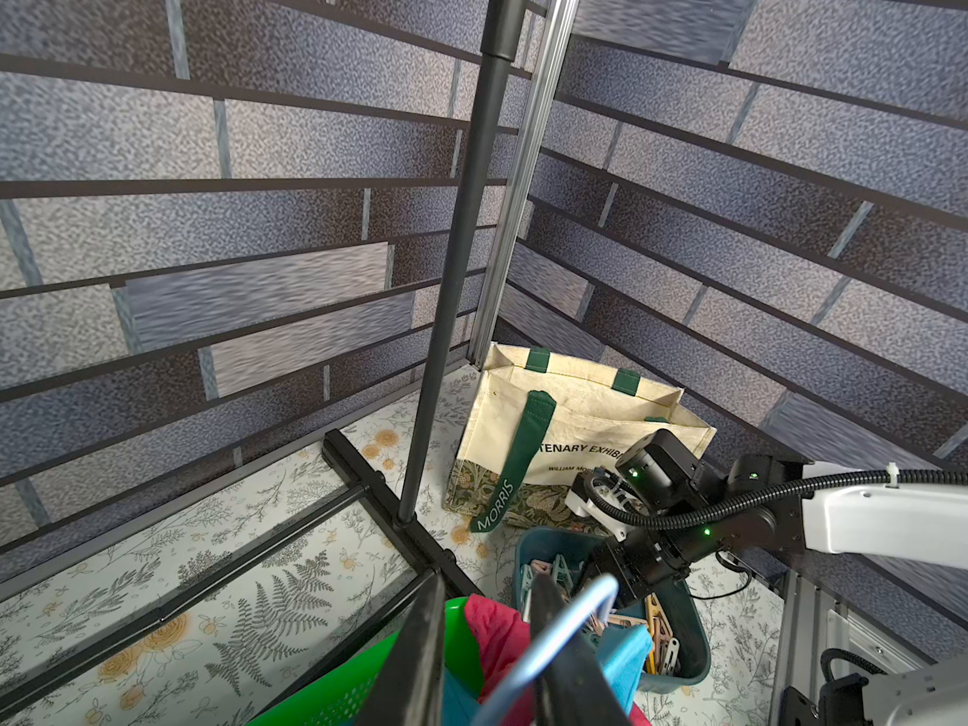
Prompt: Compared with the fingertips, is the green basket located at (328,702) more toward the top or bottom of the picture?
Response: The green basket located at (328,702) is closer to the bottom edge than the fingertips.

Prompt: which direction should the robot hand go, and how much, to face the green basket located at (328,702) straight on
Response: 134 mm to the left and 321 mm down should do it.

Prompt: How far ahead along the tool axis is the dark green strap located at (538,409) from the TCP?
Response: Close to 388 mm.

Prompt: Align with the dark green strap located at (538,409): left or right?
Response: Right, I think.

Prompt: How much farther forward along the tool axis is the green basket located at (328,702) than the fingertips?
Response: Roughly 129 mm.

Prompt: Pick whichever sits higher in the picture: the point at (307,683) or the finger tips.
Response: In the picture, the finger tips appear higher than the point at (307,683).

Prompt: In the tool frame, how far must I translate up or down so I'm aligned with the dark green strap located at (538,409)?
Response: The TCP, moving up or down in gripper coordinates to center on the dark green strap located at (538,409), needs to go 207 mm down.

